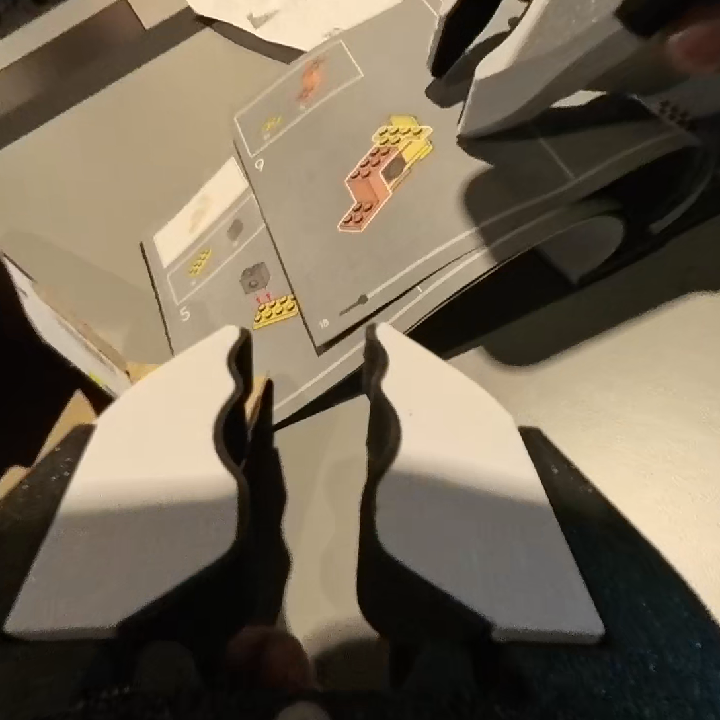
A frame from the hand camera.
**Question:** What's the range from the camera to the spot at pixel x=227, y=578?
(A) 13.6 cm
(B) 27.5 cm
(C) 6.7 cm
**Answer:** C

**Question:** What's the range from the camera to the spot at pixel x=610, y=363?
(A) 17.3 cm
(B) 4.3 cm
(C) 8.7 cm
(D) 34.6 cm
**Answer:** A

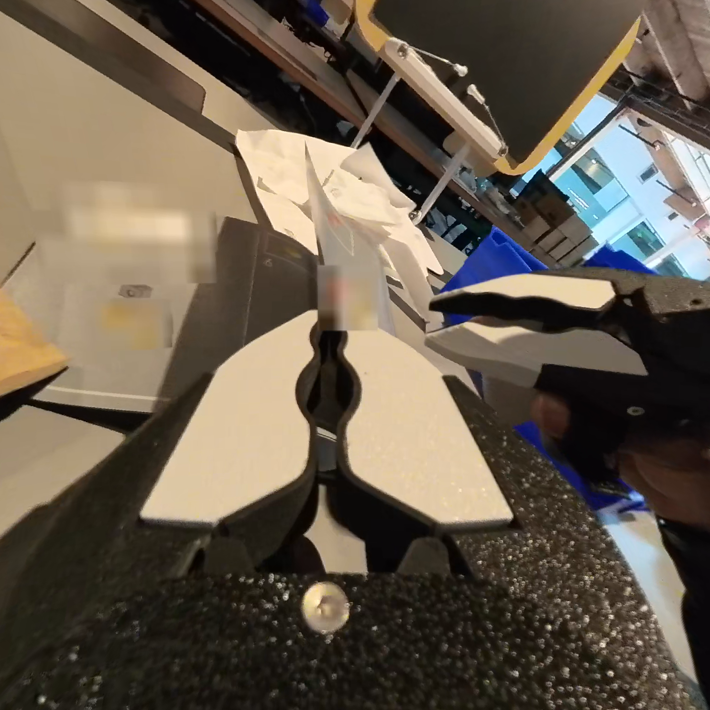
**Question:** What's the range from the camera to the spot at pixel x=478, y=266?
(A) 23.3 cm
(B) 88.4 cm
(C) 45.4 cm
(D) 12.0 cm
**Answer:** C

**Question:** What's the range from the camera to the spot at pixel x=541, y=228?
(A) 491.4 cm
(B) 940.1 cm
(C) 134.2 cm
(D) 256.8 cm
**Answer:** D

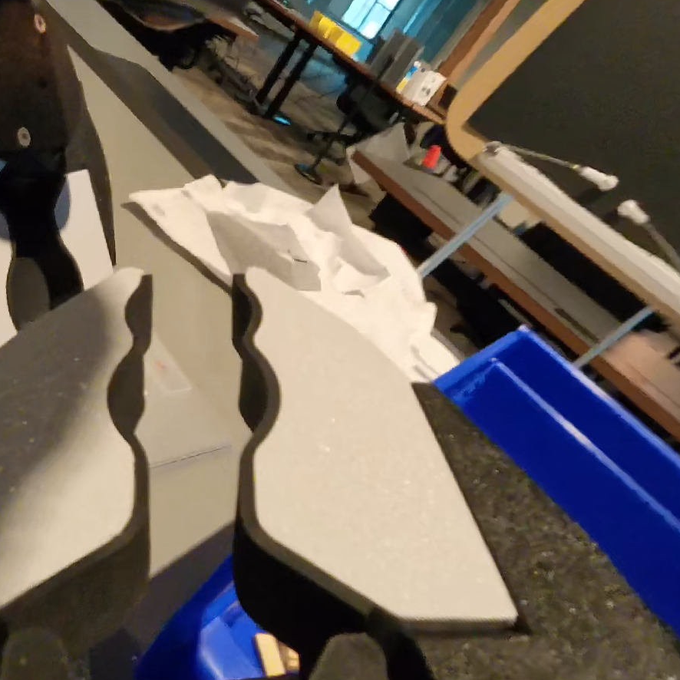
**Question:** What's the range from the camera to the spot at pixel x=671, y=254?
(A) 164.3 cm
(B) 50.9 cm
(C) 91.4 cm
**Answer:** B

**Question:** What's the range from the camera to the spot at pixel x=91, y=263?
(A) 30.8 cm
(B) 21.6 cm
**Answer:** B

